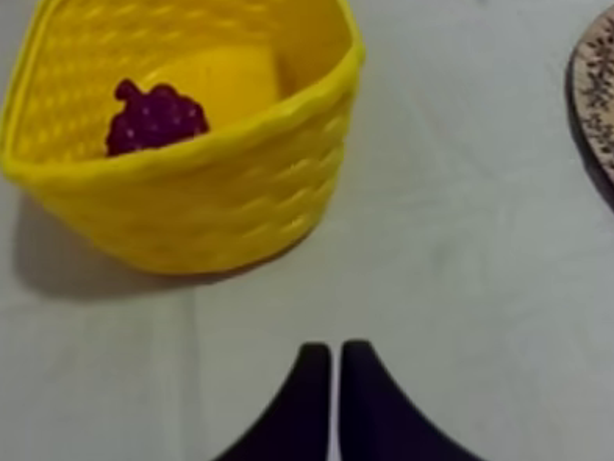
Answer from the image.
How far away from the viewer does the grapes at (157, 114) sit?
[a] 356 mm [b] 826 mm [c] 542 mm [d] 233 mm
a
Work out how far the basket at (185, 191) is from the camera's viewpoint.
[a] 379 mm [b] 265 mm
b
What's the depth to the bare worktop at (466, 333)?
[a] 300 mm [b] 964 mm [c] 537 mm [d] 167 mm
a
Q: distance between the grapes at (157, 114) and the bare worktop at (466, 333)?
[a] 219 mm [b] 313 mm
a
